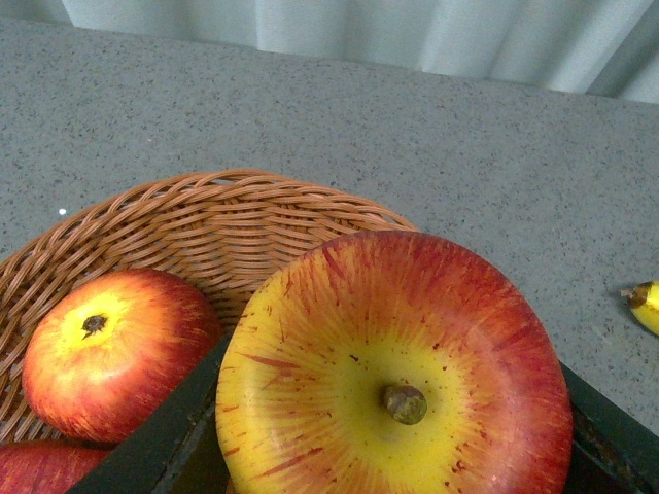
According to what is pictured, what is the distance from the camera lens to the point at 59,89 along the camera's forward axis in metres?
0.305

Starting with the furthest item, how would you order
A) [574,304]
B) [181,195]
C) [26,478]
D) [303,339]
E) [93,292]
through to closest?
[574,304], [181,195], [93,292], [26,478], [303,339]

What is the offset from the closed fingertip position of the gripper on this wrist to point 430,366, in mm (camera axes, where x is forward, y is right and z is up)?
(-33, 8, 2)

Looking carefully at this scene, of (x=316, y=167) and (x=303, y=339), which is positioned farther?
(x=316, y=167)

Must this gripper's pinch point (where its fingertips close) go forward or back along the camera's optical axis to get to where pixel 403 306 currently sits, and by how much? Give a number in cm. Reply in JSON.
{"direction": "back", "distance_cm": 3.2}

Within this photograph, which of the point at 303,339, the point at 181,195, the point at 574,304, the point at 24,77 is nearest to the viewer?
the point at 303,339

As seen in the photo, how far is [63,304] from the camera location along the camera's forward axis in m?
0.149

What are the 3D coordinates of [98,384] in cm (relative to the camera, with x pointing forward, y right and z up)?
(13.4, -7.6, -4.3)

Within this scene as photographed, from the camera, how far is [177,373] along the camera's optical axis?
147 millimetres

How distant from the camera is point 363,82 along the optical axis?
0.339 m

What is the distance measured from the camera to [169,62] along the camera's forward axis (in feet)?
1.087

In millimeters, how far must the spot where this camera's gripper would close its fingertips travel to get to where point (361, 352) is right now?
33

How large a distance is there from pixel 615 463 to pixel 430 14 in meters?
0.344

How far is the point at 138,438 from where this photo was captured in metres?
0.064

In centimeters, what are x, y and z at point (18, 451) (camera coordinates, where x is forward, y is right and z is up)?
(12.5, -9.5, -6.1)

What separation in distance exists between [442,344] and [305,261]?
0.089 ft

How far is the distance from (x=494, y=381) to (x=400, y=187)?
0.230 meters

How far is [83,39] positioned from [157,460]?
0.388 metres

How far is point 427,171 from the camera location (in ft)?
0.968

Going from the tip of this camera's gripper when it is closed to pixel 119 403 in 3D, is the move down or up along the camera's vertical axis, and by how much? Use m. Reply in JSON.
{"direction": "down", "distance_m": 0.029}

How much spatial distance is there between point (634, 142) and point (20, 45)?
50.4 centimetres

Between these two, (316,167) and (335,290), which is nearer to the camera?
(335,290)

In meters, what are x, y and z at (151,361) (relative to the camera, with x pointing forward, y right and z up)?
(0.141, -0.061, -0.037)

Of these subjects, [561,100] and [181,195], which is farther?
[561,100]

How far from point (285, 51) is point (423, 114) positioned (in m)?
0.129

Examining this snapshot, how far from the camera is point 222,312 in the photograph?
0.215m

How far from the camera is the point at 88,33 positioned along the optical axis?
341 millimetres
